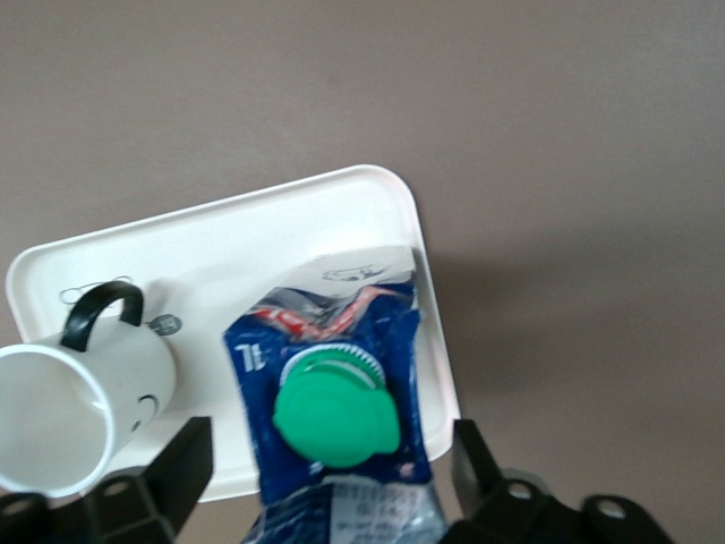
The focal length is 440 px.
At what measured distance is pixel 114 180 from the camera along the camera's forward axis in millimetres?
318

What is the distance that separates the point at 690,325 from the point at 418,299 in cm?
19.1

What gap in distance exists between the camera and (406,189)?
29.3 cm

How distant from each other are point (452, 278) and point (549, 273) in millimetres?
68

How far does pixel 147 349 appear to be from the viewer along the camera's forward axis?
31.3cm

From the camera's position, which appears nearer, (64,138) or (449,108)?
(449,108)

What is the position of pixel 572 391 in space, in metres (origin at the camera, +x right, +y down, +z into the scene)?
(0.151, 0.086, 0.317)

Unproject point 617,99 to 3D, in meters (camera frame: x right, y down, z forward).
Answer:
(0.166, -0.115, 0.286)

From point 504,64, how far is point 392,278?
18.9cm

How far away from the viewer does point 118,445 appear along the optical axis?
27.4cm

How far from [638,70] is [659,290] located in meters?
0.148

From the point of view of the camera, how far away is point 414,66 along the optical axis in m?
0.292

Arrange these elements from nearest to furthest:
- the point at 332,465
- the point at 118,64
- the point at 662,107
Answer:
the point at 332,465, the point at 662,107, the point at 118,64

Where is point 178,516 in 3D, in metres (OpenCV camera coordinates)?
(-0.053, 0.069, 0.123)

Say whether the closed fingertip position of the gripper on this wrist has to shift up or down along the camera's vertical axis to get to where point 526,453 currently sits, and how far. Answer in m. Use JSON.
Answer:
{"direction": "down", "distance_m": 0.075}

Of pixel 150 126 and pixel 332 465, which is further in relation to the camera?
pixel 150 126

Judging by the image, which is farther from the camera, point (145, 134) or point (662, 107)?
point (145, 134)

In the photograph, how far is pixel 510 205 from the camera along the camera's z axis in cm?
30.1

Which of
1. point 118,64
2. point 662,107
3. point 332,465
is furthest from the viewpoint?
point 118,64

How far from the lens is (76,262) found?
1.082 ft

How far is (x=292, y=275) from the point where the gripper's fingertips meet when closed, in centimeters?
15.5

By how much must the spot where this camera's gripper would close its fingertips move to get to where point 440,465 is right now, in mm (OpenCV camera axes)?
(68, 86, 169)

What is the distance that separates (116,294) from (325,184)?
155 mm

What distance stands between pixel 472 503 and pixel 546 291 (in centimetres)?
21.9

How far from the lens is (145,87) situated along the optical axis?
0.307m

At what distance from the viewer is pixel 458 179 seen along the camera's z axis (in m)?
0.301

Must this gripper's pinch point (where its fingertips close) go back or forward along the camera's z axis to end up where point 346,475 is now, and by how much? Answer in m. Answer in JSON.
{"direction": "back", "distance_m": 0.039}
